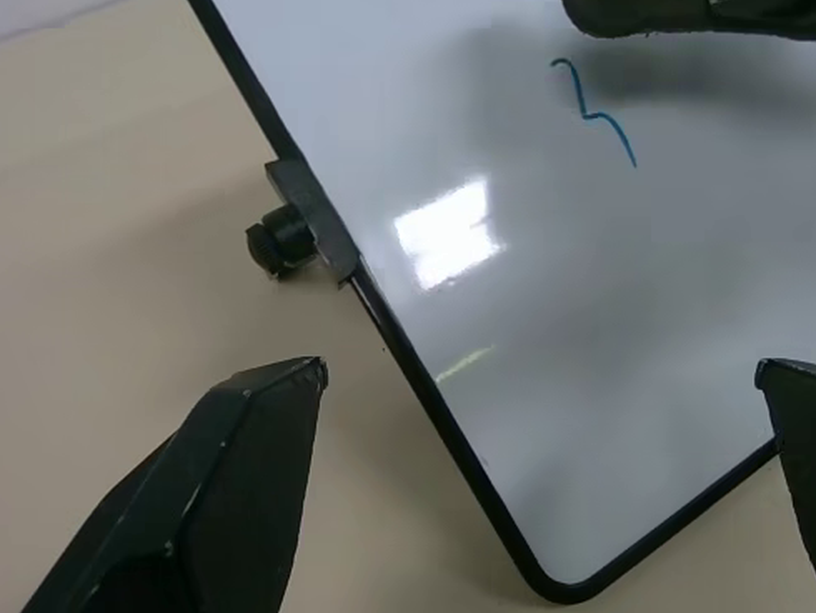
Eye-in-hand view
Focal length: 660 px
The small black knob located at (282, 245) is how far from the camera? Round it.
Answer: Somewhere near 15 cm.
